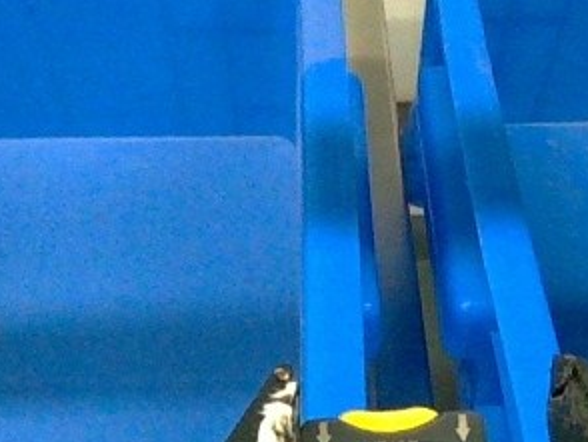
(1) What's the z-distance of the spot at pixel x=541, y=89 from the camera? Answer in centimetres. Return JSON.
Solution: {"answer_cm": 43.5}
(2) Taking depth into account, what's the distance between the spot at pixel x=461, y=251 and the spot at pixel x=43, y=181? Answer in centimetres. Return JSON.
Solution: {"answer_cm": 28.1}
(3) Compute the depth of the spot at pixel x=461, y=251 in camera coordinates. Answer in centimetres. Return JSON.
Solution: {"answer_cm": 23.9}
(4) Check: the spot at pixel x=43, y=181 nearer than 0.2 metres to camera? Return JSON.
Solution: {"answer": false}
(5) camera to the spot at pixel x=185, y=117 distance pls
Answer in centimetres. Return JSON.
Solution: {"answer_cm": 44.8}
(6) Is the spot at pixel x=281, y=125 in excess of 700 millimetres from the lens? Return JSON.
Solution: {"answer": false}
